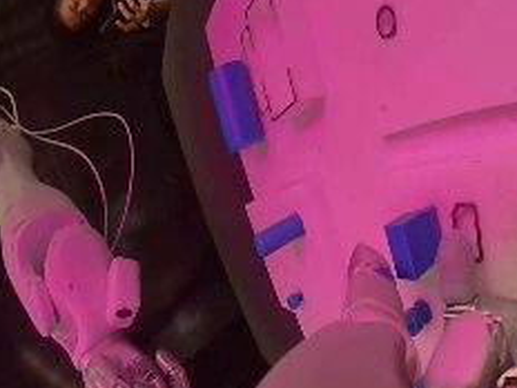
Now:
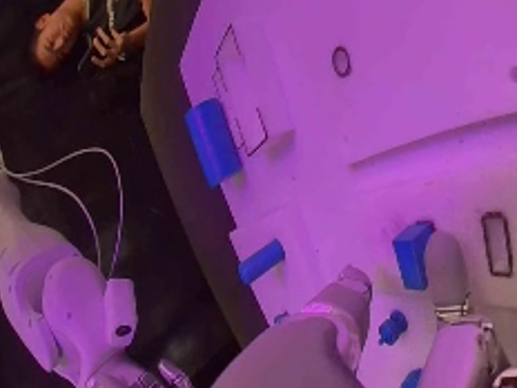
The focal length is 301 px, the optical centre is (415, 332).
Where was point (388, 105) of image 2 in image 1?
[437, 72]
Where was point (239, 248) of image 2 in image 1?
[255, 221]
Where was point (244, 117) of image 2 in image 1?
[271, 78]
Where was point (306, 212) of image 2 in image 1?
[330, 186]
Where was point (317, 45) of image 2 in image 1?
[360, 4]
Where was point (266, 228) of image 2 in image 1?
[286, 201]
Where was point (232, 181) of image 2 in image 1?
[253, 149]
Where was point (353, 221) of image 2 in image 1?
[382, 199]
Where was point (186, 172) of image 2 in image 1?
[204, 140]
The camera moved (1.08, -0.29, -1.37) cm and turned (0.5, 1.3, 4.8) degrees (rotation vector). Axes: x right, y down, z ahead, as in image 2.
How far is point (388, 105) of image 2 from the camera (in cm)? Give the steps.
In image 1: (437, 72)
Lens distortion: too large to triangulate
Estimated depth ≈ 11.7 cm
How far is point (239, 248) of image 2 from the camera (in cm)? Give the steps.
In image 1: (255, 221)
Lens distortion: too large to triangulate
Estimated depth ≈ 29.0 cm
